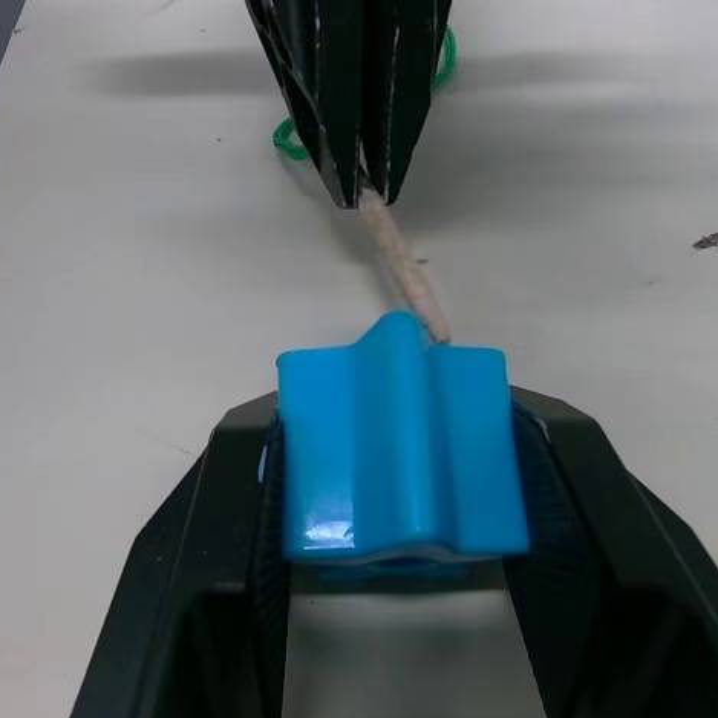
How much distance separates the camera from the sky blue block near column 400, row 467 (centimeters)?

6.9 cm

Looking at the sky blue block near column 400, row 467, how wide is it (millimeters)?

29 mm

